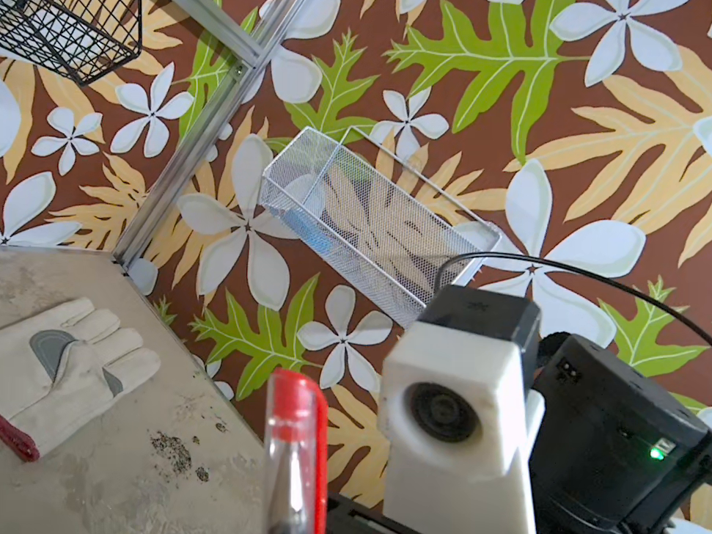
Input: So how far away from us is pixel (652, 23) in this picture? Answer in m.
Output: 0.63
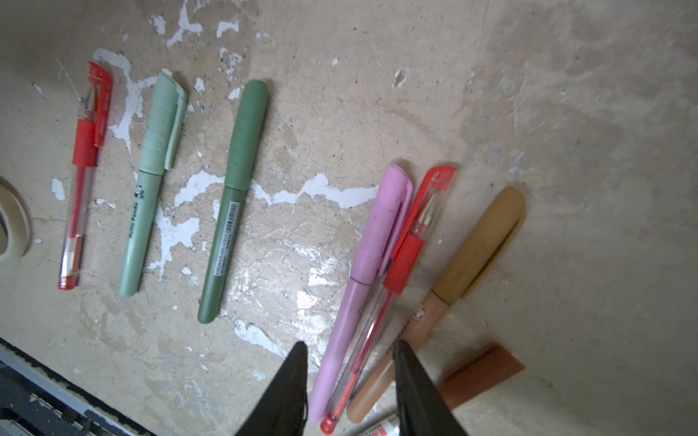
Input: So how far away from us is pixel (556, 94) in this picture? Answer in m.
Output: 0.12
